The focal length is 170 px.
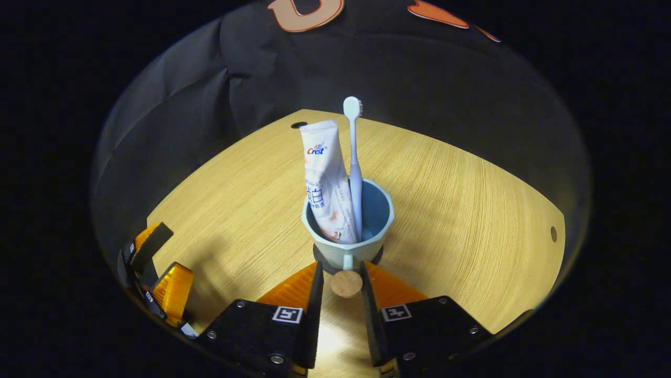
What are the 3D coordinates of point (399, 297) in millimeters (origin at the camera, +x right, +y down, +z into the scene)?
(39, 74, 83)

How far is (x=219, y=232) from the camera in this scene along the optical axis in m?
0.258

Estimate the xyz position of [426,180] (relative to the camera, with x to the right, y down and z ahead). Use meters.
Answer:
(0.176, -0.031, 0.299)

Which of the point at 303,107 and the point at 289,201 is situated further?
the point at 303,107

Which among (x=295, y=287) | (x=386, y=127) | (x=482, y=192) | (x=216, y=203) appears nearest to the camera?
(x=295, y=287)

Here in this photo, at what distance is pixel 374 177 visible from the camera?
12.56 inches

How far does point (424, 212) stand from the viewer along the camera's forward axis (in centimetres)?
25.1

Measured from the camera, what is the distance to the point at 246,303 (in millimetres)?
65

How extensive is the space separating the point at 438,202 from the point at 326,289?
9.43 inches

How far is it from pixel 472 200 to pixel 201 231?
54.8cm

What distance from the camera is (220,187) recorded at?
350 mm

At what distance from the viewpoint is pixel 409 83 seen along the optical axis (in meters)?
0.301

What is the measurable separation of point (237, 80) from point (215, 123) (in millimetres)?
239

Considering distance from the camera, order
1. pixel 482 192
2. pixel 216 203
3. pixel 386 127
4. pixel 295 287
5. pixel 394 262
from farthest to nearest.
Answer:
pixel 386 127, pixel 216 203, pixel 482 192, pixel 394 262, pixel 295 287

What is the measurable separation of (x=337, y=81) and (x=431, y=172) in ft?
1.286

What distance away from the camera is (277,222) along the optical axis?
26.4 cm

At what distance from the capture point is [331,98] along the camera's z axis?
1.524ft

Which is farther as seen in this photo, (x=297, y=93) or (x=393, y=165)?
(x=297, y=93)

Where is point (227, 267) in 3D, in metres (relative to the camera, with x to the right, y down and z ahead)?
(-0.178, 0.135, 0.209)

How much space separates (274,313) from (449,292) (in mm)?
223

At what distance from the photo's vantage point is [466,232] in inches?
8.30

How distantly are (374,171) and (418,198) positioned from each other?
0.349 ft

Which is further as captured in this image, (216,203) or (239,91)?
(239,91)
